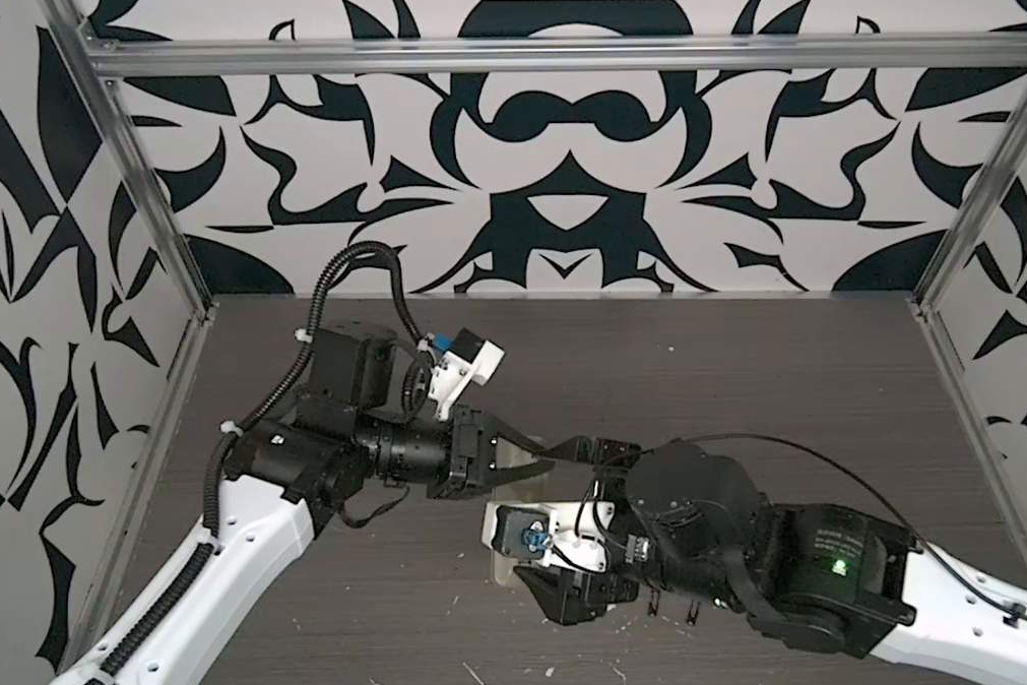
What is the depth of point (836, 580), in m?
0.446
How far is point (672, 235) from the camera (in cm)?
119.4
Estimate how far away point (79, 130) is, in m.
0.990
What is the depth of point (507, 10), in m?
0.932
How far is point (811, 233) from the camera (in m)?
1.196
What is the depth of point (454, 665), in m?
0.869
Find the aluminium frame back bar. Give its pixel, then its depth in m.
(113, 58), 0.943 m
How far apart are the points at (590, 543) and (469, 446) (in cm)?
14.7
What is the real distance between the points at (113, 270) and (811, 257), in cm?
102.7
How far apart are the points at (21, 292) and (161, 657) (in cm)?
60.4
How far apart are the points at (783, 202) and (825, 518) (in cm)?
79.4
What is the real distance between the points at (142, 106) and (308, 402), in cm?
65.2
